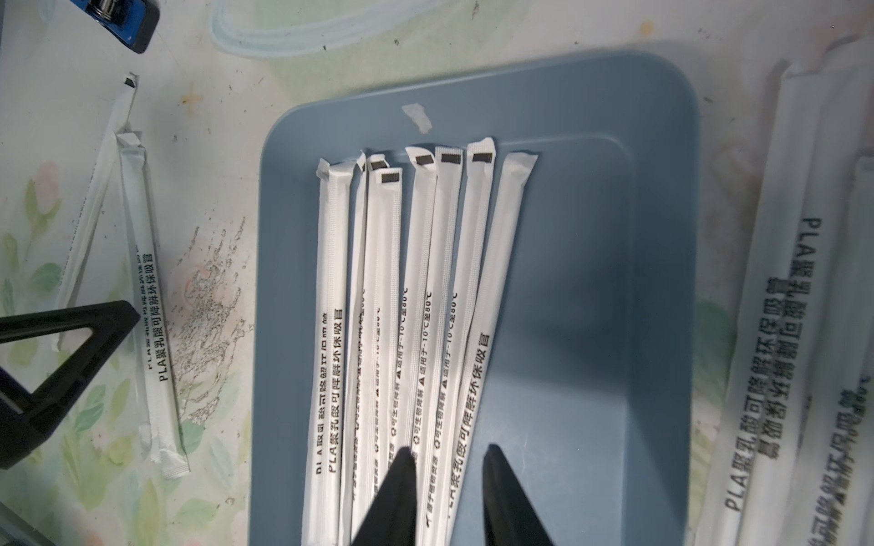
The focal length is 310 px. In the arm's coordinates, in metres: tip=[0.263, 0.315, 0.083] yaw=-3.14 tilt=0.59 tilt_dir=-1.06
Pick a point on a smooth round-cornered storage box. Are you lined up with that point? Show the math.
Smooth round-cornered storage box: at (591, 283)
Going straight down, the gripper lands at: (479, 392)
Error right in the picture ≈ 0.052 m
Error up in the picture ≈ 0.052 m
Picture right, in the arm's axes = (cos(yaw), sin(yaw)) = (cos(-3.14), sin(-3.14)) = (-1.000, -0.002)
Picture up, in the arm's axes = (-sin(yaw), cos(yaw)) = (0.002, -1.000)
Move = error right * picture right + error up * picture up = 0.052 * (-1.000, -0.002) + 0.052 * (0.002, -1.000) = (-0.052, -0.052) m
Goal = tip + move = (0.263, 0.315) + (-0.052, -0.052) = (0.211, 0.263) m
Distance to move = sqrt((-0.052)^2 + (-0.052)^2) = 0.074 m
Lined up (within 0.02 m)? 0.074 >= 0.02, so no
